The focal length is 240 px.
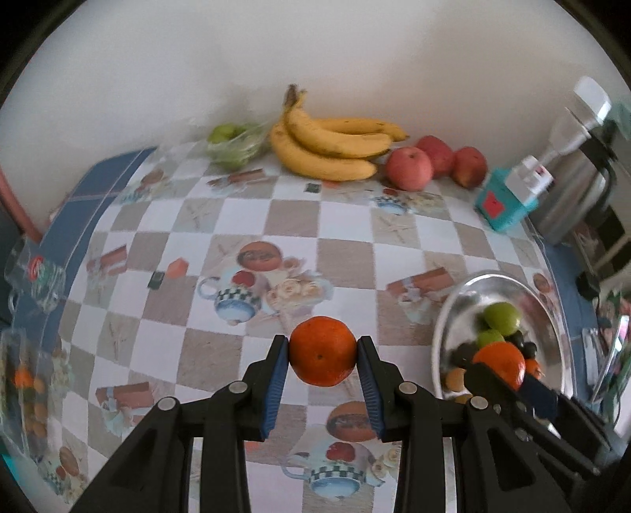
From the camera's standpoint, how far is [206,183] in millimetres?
327

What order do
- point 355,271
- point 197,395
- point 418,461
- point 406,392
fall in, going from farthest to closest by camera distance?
point 355,271
point 197,395
point 406,392
point 418,461

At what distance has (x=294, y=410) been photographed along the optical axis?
0.636 ft

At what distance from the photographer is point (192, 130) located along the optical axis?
0.355 metres

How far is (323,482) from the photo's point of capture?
0.159m

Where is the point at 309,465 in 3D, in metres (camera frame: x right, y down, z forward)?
(-0.009, 0.165, 0.167)

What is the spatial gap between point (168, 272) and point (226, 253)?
78 millimetres

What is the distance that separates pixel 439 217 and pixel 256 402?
1.126 ft

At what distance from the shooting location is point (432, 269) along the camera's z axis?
27.5 cm

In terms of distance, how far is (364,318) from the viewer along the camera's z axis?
242mm

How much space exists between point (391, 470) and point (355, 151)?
1.258 feet

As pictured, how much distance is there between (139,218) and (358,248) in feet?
1.054

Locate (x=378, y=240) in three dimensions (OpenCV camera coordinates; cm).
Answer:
(7.1, -4.6, 28.8)

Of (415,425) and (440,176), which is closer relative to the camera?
(415,425)

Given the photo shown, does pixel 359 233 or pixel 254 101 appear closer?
pixel 359 233

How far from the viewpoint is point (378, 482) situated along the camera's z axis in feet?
0.524

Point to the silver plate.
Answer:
[552, 316]

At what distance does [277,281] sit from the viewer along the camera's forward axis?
0.840ft
